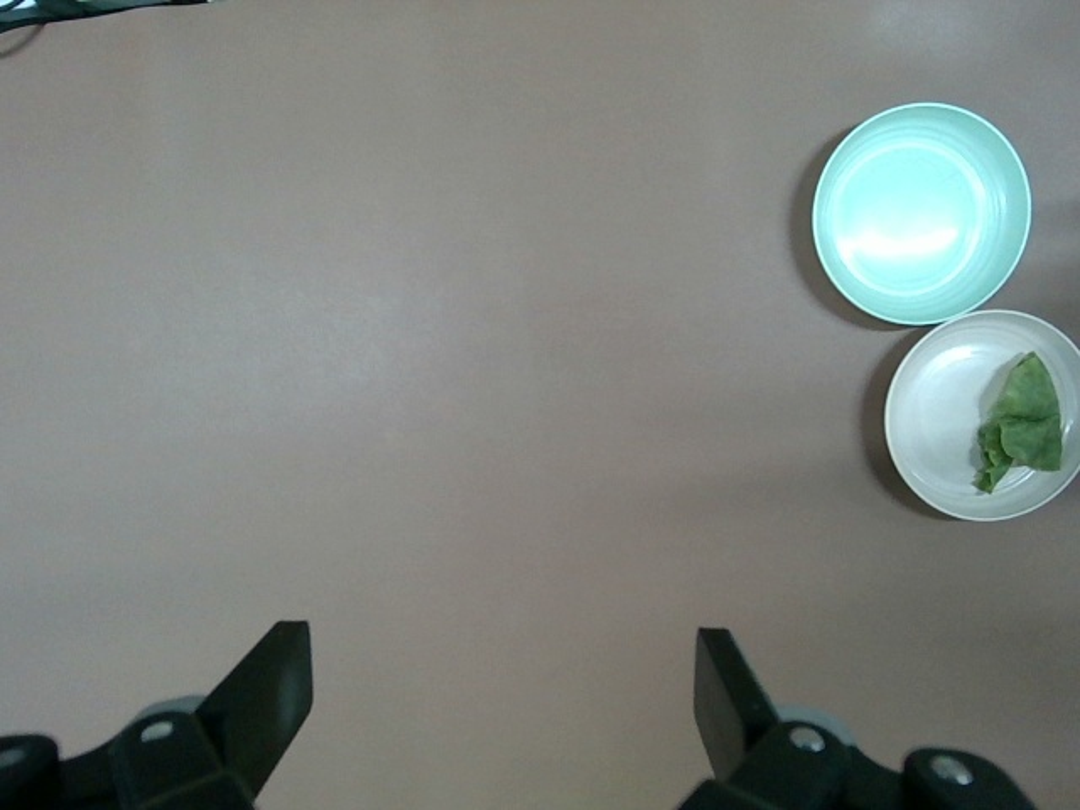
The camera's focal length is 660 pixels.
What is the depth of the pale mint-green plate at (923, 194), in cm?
57.7
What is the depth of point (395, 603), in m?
0.65
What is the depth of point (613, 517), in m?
0.64
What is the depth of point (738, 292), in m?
0.62
